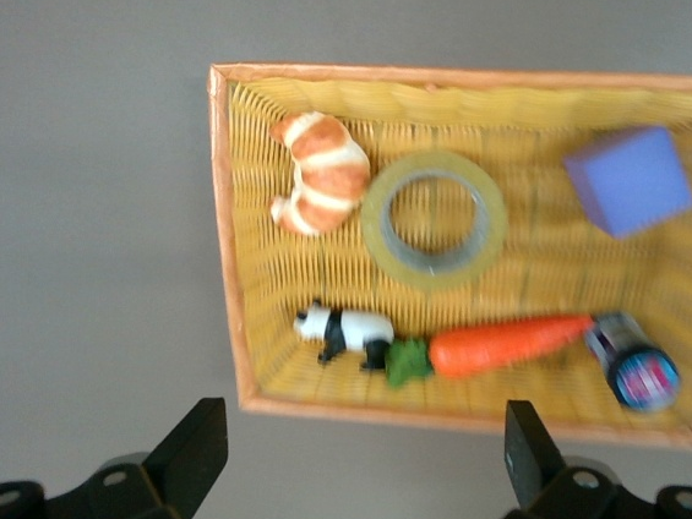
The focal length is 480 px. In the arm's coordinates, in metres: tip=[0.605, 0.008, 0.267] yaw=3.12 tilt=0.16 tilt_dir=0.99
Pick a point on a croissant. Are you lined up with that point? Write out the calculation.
Croissant: at (331, 163)
Going straight down, the gripper lands at: (406, 264)
Offset right in the image ≈ -0.055 m
Offset up in the image ≈ 0.081 m
Image right, in the arm's axes = (cos(yaw), sin(yaw)) = (cos(3.12), sin(3.12)) = (-1.000, 0.022)
Image up, in the arm's axes = (-sin(yaw), cos(yaw)) = (-0.022, -1.000)
Move = offset right × image right + offset up × image up = -0.055 × (-1.000, 0.022) + 0.081 × (-0.022, -1.000) = (0.053, -0.082) m
New position = tip + move = (0.605, 0.008) + (0.053, -0.082) = (0.658, -0.074) m
Distance to move = √(0.053² + (-0.082)²) = 0.098 m
Lined up (within 0.02 m)? 0.098 ≥ 0.02, so no
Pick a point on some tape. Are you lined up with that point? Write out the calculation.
Tape: at (425, 271)
Going straight down, the gripper lands at: (406, 264)
Offset right in the image ≈ 0.015 m
Offset up in the image ≈ -0.007 m
Image right, in the arm's axes = (cos(yaw), sin(yaw)) = (cos(3.12), sin(3.12)) = (-1.000, 0.022)
Image up, in the arm's axes = (-sin(yaw), cos(yaw)) = (-0.022, -1.000)
Move = offset right × image right + offset up × image up = 0.015 × (-1.000, 0.022) + (-0.007) × (-0.022, -1.000) = (-0.015, 0.007) m
New position = tip + move = (0.605, 0.008) + (-0.015, 0.007) = (0.590, 0.015) m
Distance to move = √((-0.015)² + 0.007²) = 0.017 m
Lined up (within 0.02 m)? 0.017 < 0.02, so yes
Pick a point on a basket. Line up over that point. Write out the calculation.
Basket: at (681, 274)
Going straight down, the gripper lands at: (406, 264)
Offset right in the image ≈ 0.225 m
Offset up in the image ≈ -0.016 m
Image right, in the arm's axes = (cos(yaw), sin(yaw)) = (cos(3.12), sin(3.12)) = (-1.000, 0.022)
Image up, in the arm's axes = (-sin(yaw), cos(yaw)) = (-0.022, -1.000)
Move = offset right × image right + offset up × image up = 0.225 × (-1.000, 0.022) + (-0.016) × (-0.022, -1.000) = (-0.225, 0.021) m
New position = tip + move = (0.605, 0.008) + (-0.225, 0.021) = (0.380, 0.029) m
Distance to move = √((-0.225)² + 0.021²) = 0.226 m
Lined up already (within 0.02 m)? 0.226 ≥ 0.02, so no
